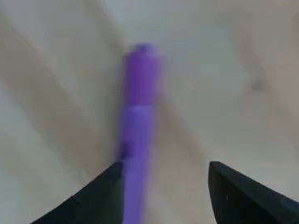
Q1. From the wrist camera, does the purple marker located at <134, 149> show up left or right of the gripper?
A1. Confirmed: left.

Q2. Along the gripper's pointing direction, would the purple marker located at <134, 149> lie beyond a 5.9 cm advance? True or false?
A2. False.

